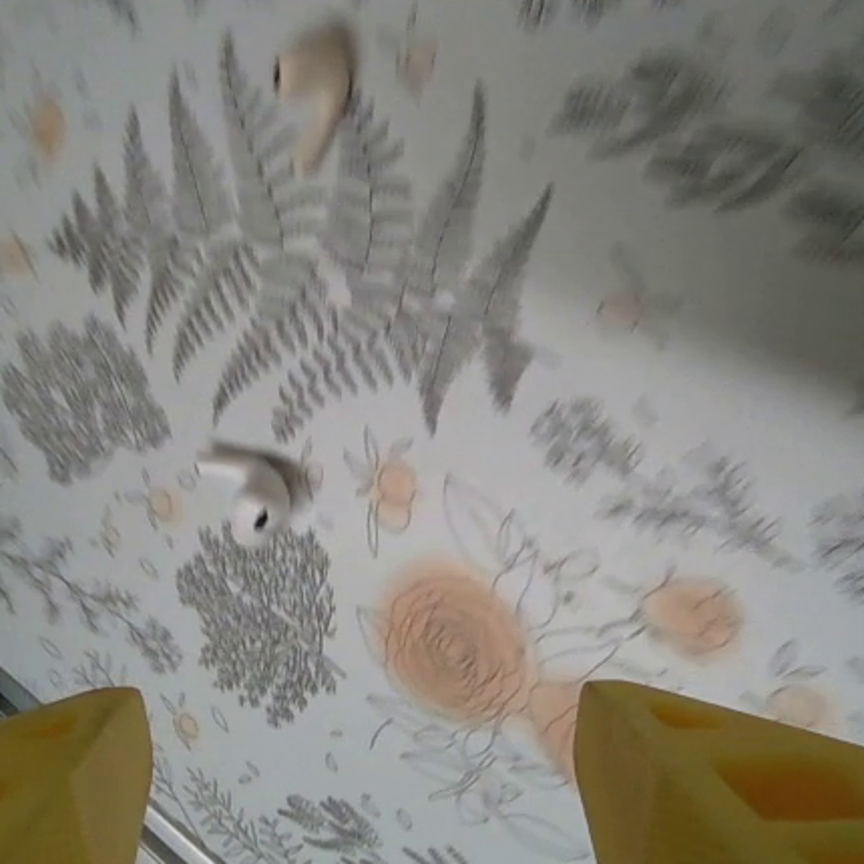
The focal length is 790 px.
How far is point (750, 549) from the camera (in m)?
0.158
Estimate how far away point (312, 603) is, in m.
0.216
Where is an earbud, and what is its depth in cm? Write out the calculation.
Location: (314, 69)
Opposite edges: (314, 31), (314, 169)
Size in the image = 169 - 31 = 138 px
Real size ~ 3.3 cm
Depth = focal length * real size / size in the image = 790 * 3.3 / 138 = 18.9 cm
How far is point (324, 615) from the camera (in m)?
0.215
